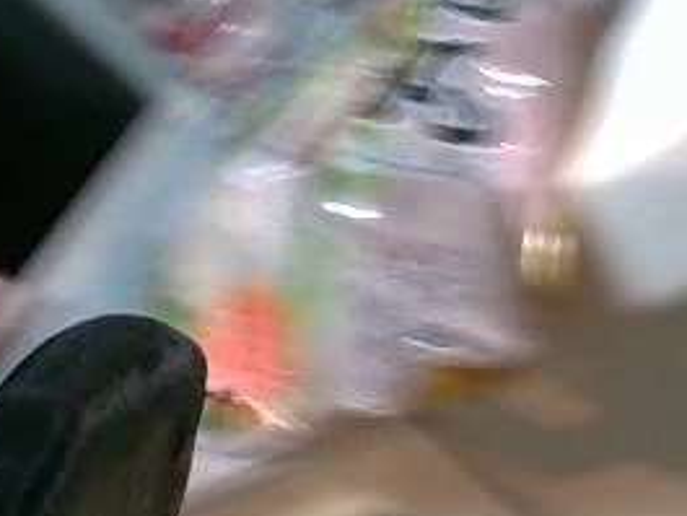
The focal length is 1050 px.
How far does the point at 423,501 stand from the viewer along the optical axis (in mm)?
285

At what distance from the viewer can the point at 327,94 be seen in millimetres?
255

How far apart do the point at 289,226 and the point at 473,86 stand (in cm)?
5.2

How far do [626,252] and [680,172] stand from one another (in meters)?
0.019

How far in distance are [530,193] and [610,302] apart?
29 mm

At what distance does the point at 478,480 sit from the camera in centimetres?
26.9

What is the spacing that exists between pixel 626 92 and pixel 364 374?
2.82 inches

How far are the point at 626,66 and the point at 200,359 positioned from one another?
0.409ft

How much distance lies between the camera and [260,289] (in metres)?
0.226

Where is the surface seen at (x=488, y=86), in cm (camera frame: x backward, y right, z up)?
(-20.0, 2.8, 3.3)

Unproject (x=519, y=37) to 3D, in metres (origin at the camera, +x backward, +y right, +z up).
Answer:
(-0.203, 0.034, 0.043)

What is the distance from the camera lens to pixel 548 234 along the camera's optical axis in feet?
0.593

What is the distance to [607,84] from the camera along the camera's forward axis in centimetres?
19.7

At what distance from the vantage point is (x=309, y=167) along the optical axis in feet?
0.770

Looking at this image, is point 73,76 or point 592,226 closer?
point 592,226

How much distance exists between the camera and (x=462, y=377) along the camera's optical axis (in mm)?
187

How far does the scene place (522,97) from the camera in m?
0.195

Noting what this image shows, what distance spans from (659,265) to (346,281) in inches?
2.38

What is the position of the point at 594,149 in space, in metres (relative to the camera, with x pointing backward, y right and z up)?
(-0.183, 0.045, 0.019)
